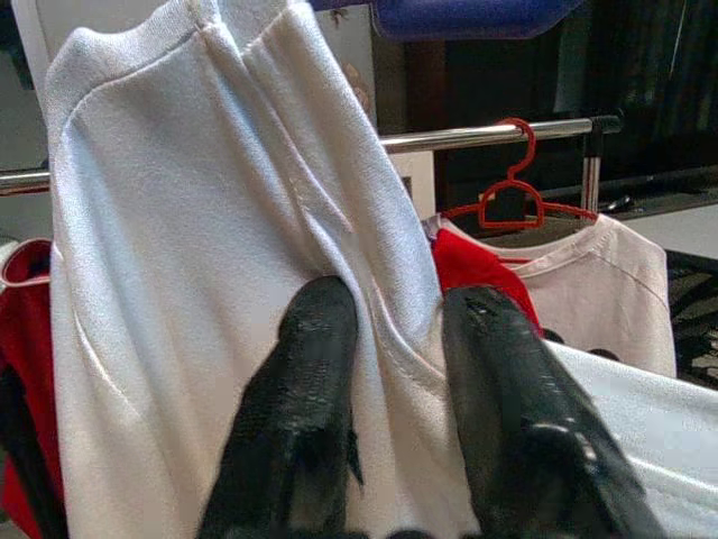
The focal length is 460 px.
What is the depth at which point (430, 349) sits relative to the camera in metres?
0.092

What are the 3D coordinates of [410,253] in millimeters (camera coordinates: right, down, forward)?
(10, -4, 93)

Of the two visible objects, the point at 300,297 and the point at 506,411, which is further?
the point at 300,297

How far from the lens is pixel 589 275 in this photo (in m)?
0.570

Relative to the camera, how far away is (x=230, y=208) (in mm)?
101

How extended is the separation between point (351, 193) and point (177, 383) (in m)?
0.066

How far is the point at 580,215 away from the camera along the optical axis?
55.6 centimetres

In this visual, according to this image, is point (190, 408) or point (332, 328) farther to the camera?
point (190, 408)

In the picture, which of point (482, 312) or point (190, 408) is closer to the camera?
point (482, 312)

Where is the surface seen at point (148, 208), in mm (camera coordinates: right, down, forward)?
(-49, -15, 105)

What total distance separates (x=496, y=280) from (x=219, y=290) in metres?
0.399

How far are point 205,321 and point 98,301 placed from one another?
0.026 m

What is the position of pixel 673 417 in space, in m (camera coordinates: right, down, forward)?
(0.058, 0.027, 0.083)

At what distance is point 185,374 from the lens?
11.4 cm

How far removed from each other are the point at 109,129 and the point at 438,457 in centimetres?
9.9

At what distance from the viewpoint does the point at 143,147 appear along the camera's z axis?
10.0 cm

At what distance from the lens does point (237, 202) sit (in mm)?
100

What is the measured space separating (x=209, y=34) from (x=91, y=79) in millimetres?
29

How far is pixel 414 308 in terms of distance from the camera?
9.3 centimetres

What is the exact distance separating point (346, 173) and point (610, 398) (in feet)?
0.219

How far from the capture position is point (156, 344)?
11.2 cm
